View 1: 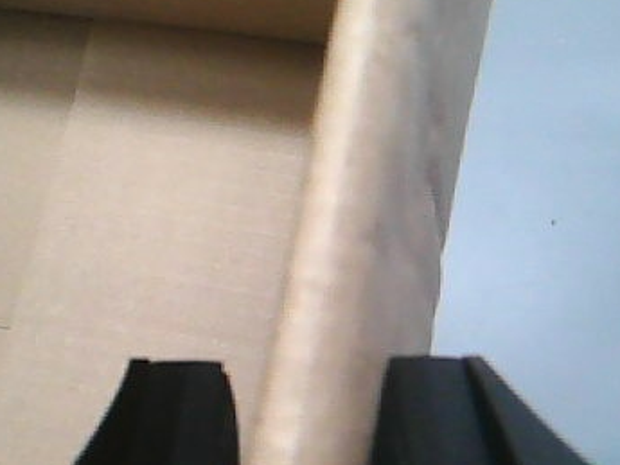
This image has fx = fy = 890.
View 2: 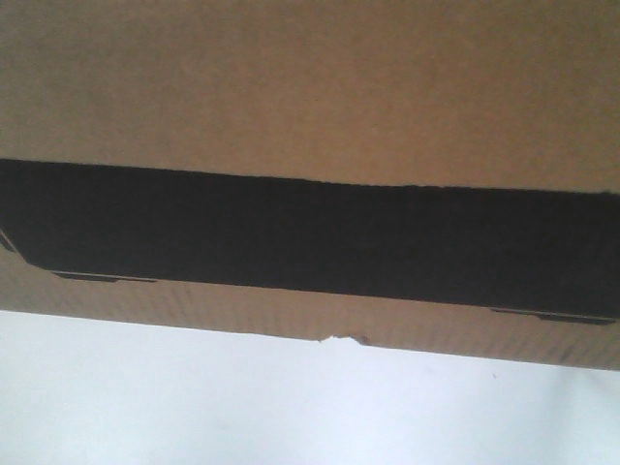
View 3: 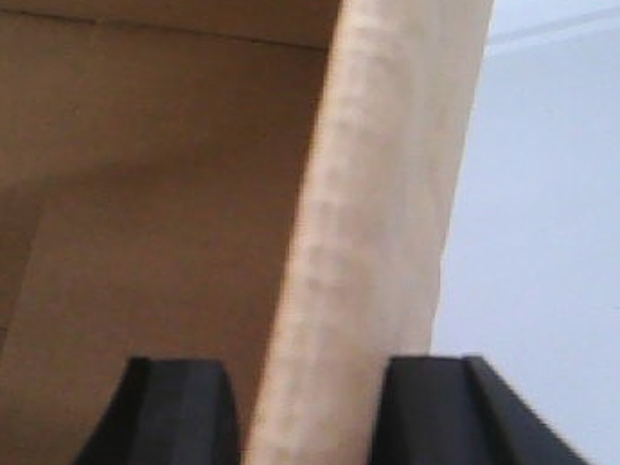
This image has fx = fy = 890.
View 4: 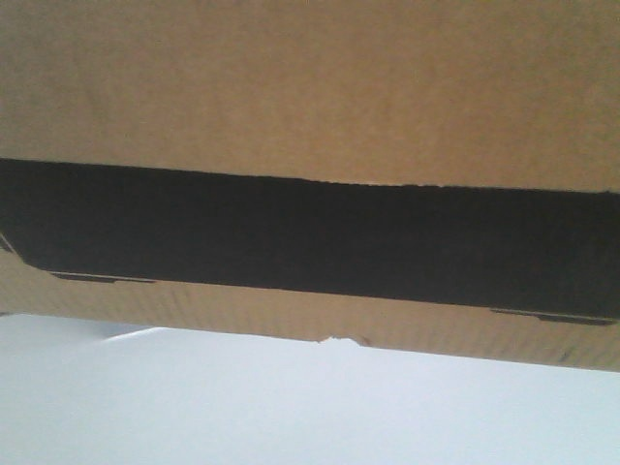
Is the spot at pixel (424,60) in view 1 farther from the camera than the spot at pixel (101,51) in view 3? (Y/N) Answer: N
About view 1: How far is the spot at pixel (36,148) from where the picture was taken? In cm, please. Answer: 33.4
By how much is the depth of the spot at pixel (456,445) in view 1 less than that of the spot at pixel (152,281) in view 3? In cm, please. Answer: 23.9
